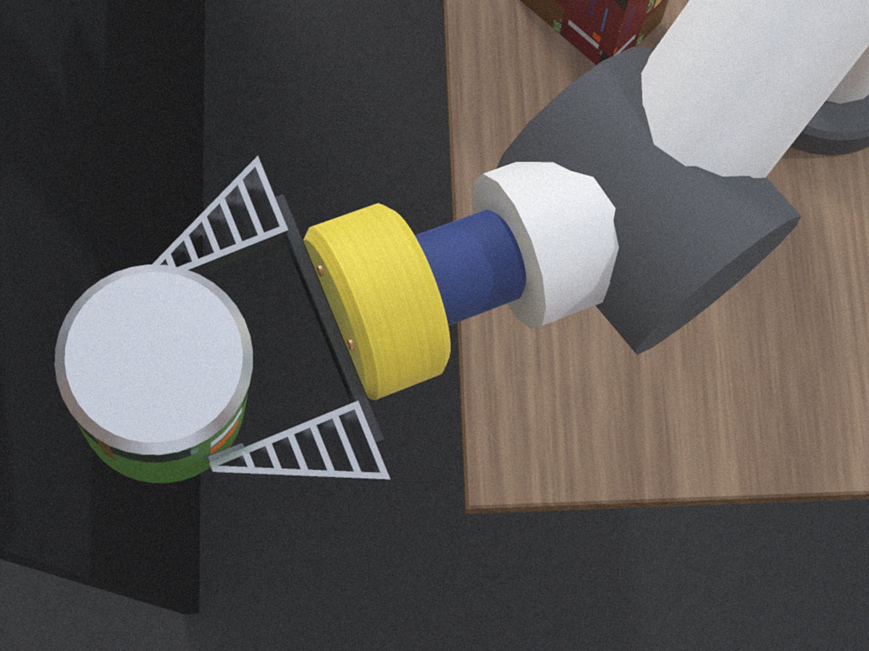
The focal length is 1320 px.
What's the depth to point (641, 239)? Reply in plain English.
56.3 centimeters or so.

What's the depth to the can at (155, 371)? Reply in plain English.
50.0 centimeters or so.

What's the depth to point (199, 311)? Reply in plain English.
50.8 centimeters or so.

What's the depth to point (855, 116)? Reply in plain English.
91.8 centimeters or so.

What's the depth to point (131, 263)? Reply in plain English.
137.4 centimeters or so.

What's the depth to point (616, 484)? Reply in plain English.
88.5 centimeters or so.

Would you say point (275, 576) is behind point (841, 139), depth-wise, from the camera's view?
Yes

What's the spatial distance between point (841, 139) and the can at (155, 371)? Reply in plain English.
Estimated: 58.8 centimeters.

